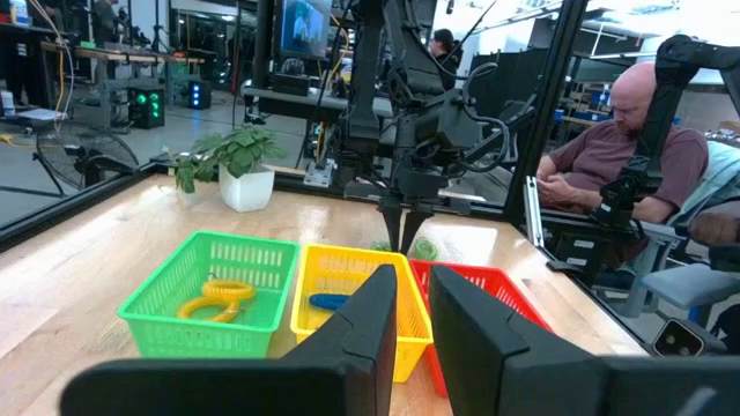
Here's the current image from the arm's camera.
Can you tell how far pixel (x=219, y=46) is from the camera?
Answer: About 367.8 cm from the camera.
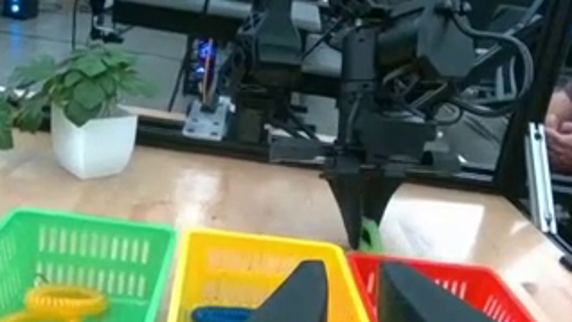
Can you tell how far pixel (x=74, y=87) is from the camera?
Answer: About 55.0 cm from the camera.
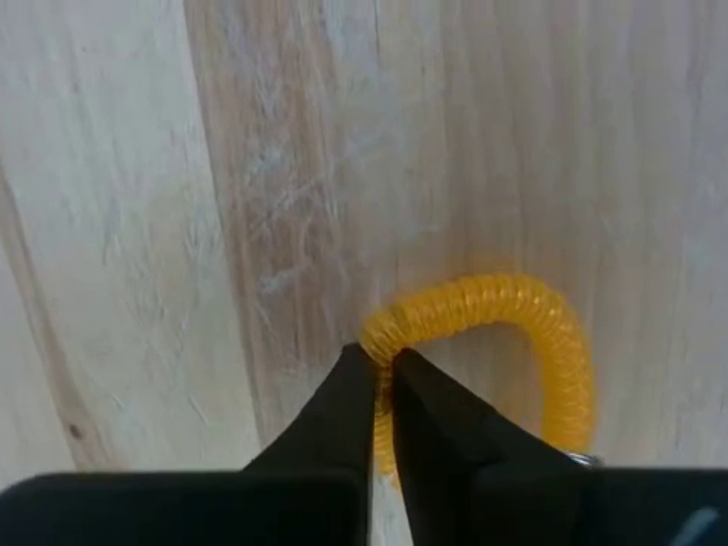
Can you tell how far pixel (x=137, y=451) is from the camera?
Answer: About 10.9 cm from the camera.
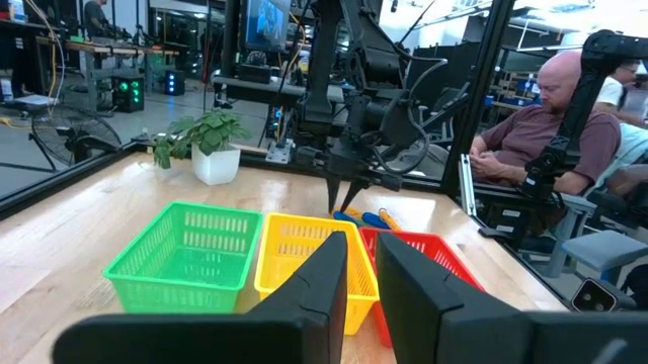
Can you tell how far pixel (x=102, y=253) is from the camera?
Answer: About 37.4 cm from the camera.
